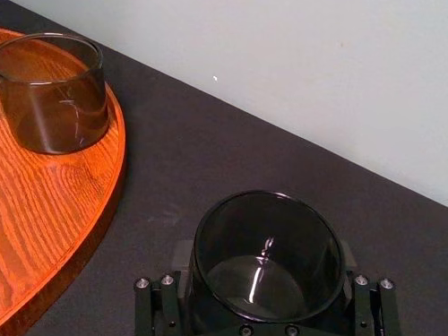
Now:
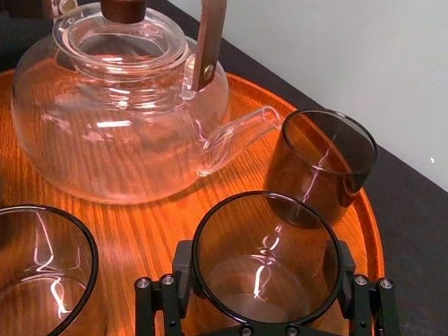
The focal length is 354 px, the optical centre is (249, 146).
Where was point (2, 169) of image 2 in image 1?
out of view
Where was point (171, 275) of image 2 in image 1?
on the gripper
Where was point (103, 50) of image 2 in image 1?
out of view
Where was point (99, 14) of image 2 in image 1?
out of view
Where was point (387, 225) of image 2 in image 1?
[155, 142]
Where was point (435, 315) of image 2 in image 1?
[184, 206]
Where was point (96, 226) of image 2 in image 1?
out of view
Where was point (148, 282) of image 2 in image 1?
on the gripper
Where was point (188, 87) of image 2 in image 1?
out of view
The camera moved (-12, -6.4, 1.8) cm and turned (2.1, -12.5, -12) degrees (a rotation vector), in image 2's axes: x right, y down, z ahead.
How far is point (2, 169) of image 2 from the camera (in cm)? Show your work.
Match in image 1: out of view, so can't triangulate
Estimated depth ≈ 24.1 cm
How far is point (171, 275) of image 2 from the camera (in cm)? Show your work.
Match in image 1: it moves with the camera, so can't triangulate
Estimated depth ≈ 15.2 cm
